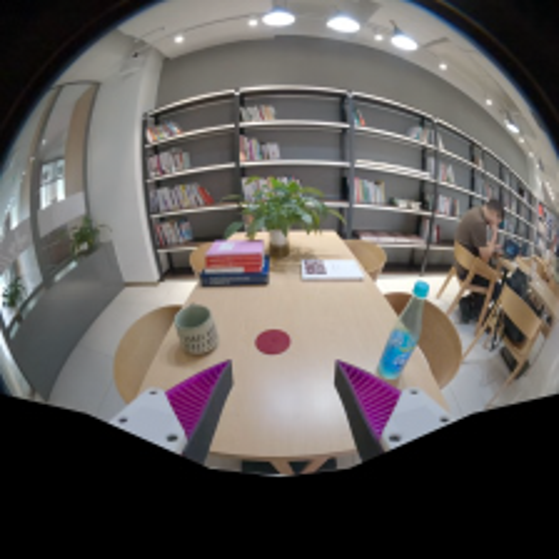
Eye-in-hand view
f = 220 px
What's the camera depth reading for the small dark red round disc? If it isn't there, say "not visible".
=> 52.5 centimeters
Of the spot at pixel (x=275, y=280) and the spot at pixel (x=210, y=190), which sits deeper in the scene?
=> the spot at pixel (x=210, y=190)
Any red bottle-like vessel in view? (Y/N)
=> N
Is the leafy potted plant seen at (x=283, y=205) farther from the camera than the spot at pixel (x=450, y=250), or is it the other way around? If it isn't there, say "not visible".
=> the spot at pixel (x=450, y=250)
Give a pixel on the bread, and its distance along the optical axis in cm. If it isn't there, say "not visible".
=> not visible
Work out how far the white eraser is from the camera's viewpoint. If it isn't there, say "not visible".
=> not visible
